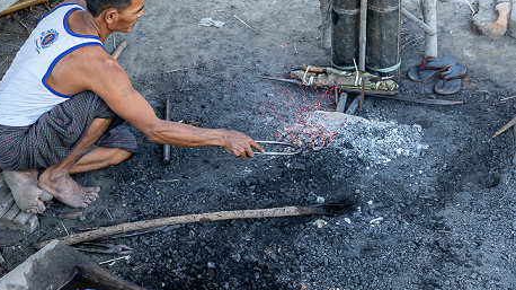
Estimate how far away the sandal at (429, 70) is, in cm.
423.0
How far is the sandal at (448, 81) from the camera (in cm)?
408.0
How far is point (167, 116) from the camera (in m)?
3.66
